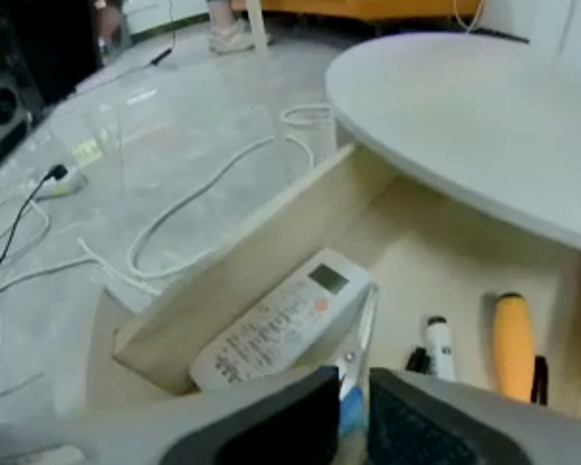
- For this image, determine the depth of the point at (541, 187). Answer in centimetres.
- 11.3 centimetres
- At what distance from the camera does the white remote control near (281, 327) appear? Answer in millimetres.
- 188 millimetres
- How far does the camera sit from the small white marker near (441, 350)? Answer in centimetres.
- 16.0 centimetres
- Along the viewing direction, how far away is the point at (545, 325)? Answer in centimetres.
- 16.0 centimetres
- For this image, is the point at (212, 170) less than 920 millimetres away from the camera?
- yes
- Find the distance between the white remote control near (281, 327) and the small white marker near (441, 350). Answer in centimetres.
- 10.5 centimetres
